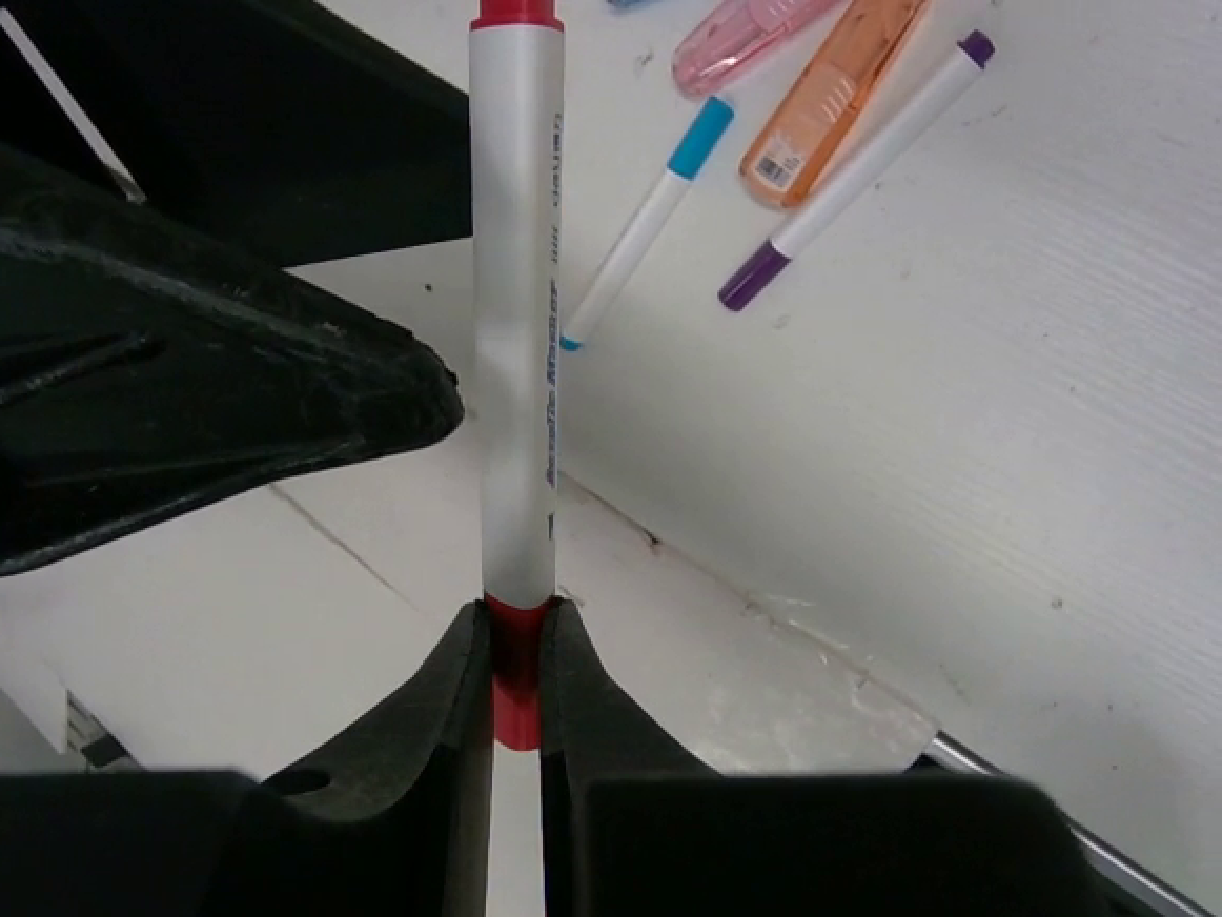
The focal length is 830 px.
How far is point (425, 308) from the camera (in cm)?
43.2
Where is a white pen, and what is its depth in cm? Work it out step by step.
Position in the image: (514, 316)
Endpoints: (474, 375), (556, 375)
Span in the image = 556 − 474 = 82 px
Real span ≈ 1.2 cm
Distance = focal length × real span ÷ span in the image = 830 × 1.2 ÷ 82 = 12.1 cm
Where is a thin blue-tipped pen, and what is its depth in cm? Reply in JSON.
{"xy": [644, 221], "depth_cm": 34.9}
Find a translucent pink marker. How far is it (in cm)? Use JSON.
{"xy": [749, 32], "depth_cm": 30.0}
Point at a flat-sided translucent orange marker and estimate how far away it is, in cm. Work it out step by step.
Position in the image: (833, 95)
Endpoints: (802, 73), (859, 113)
Span in the image = √((859 − 802)² + (113 − 73)²) = 70 px
Real span ≈ 2.5 cm
Distance = focal length × real span ÷ span in the image = 830 × 2.5 ÷ 70 = 29.6 cm
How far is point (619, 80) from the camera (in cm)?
34.2
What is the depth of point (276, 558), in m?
0.56
